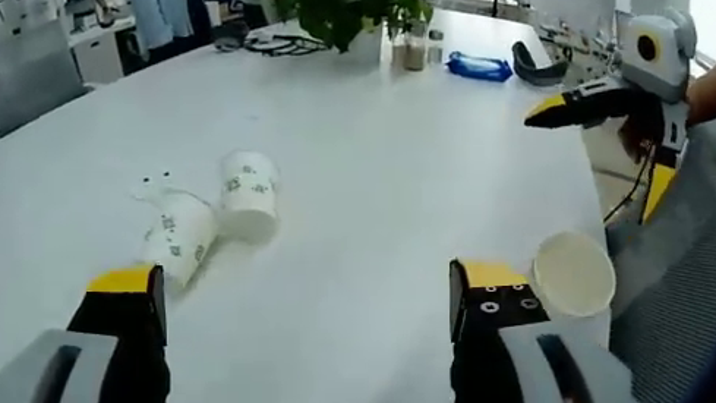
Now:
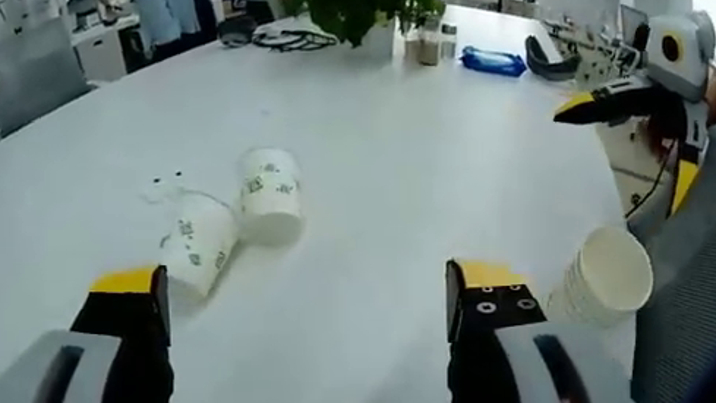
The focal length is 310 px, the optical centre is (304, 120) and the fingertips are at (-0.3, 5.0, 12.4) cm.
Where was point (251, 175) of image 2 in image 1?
[230, 175]
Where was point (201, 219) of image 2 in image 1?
[183, 215]
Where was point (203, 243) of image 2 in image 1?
[183, 237]
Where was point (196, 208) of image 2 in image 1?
[180, 206]
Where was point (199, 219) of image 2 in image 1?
[182, 215]
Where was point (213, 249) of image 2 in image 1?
[192, 243]
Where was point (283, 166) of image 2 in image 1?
[259, 168]
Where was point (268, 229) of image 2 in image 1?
[246, 227]
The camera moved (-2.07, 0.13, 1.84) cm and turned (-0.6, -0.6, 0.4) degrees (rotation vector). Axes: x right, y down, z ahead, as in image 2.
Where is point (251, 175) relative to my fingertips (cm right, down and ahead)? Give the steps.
Same point in image 1: (230, 175)
Lens distortion: small
Corrected for the turn = (230, 175) rotated by (0.6, 0.6, -0.4) degrees = (234, 172)
Parallax in x = 234 - 251 = -17 px
Pixels from centre = 234 - 304 = -70 px
Depth = (focal length × move right - pixels from centre × move ahead) / parallax = (310 × (-2.07) - (-70) × 1.84) / (-17) = (-641.7 - (-128.8)) / (-17) = -512.9 / (-17) = 30.2 cm
Right of the camera = (x - centre x) × depth / focal length = (251 - 304) × 30.2 / 310 = -5.2 cm
Down from the camera = (y - centre y) × depth / focal length = (175 - 120) × 30.2 / 310 = 5.4 cm
From the fingertips = (right, down, depth) - fingertips = (-5.2, 5.4, 30.2) - (-0.3, 5.0, 12.4) = (-4.9, 0.4, 17.8) cm
Would the fingertips close on that exact spot? no
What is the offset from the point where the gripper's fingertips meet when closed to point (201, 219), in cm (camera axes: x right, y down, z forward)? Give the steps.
Same point in image 1: (183, 215)
Lens distortion: too large to triangulate
Depth ≈ 24.9 cm
Right of the camera ≈ -9.0 cm
Down from the camera ≈ 8.5 cm
From the fingertips = (right, down, depth) - fingertips = (-9.0, 8.5, 24.9) - (-0.3, 5.0, 12.4) = (-8.7, 3.5, 12.5) cm
Would the fingertips close on that exact spot? no
